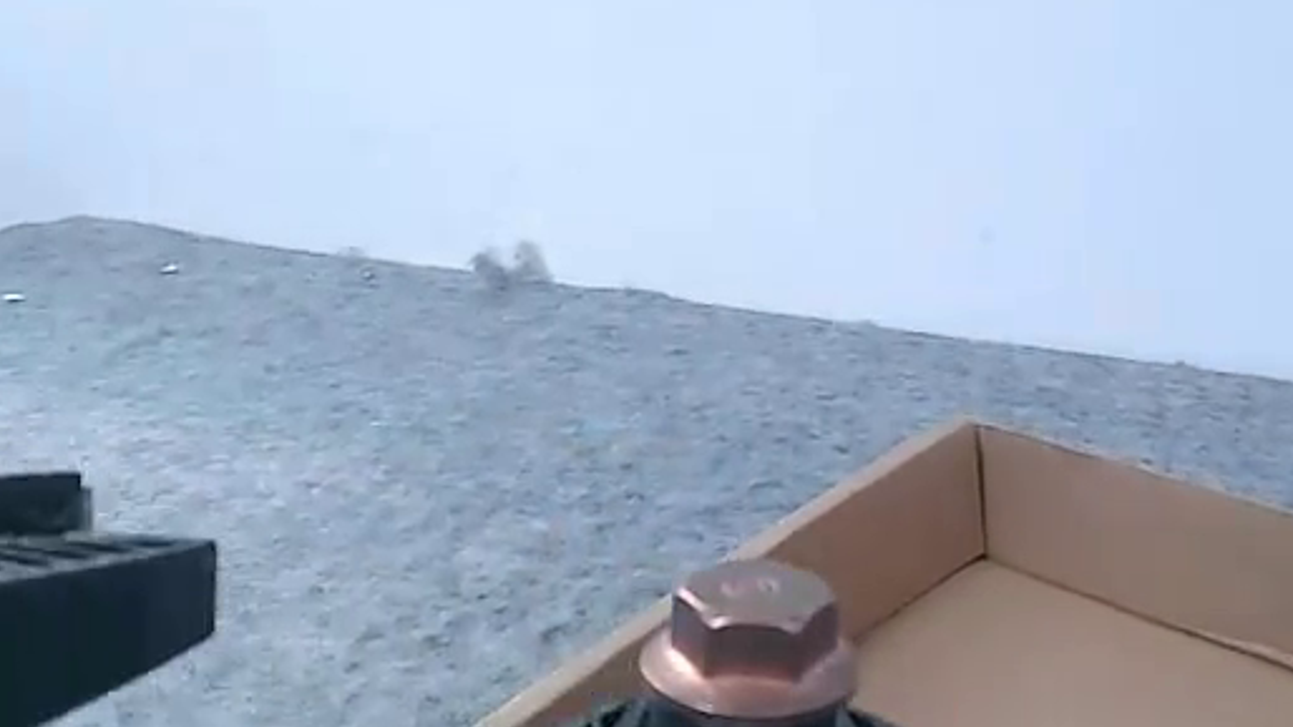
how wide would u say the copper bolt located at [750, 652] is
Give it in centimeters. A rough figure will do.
2 cm
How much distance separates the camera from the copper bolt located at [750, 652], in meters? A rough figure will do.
0.11 m
